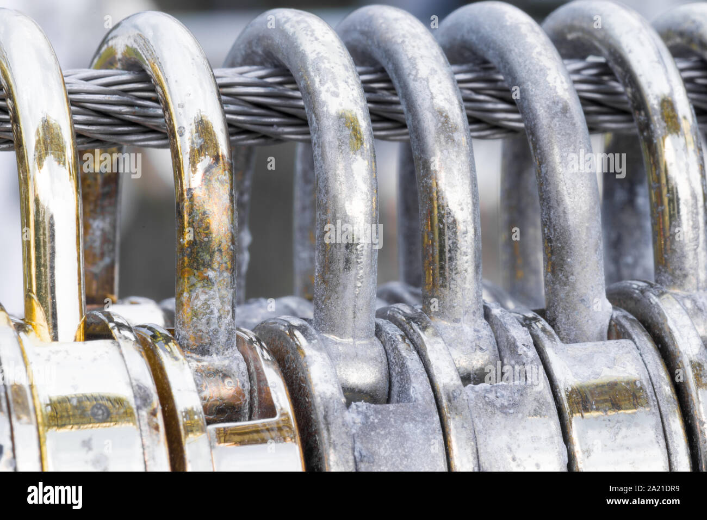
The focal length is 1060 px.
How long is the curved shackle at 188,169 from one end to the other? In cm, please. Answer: Approx. 3.4 centimetres
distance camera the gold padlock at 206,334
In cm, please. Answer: Approx. 10.3 centimetres
